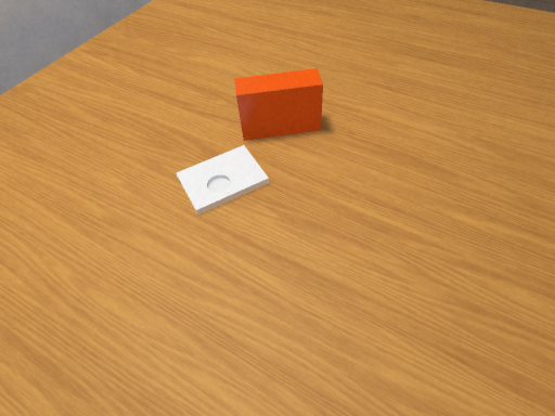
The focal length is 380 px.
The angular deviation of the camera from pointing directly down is 38°.
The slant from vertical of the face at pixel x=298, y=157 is 90°.
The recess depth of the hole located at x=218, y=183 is 0.2 inches.
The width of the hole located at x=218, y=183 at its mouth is 1.0 inches.
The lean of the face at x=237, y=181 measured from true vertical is 90°.
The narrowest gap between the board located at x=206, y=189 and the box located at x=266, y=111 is 0.6 inches.
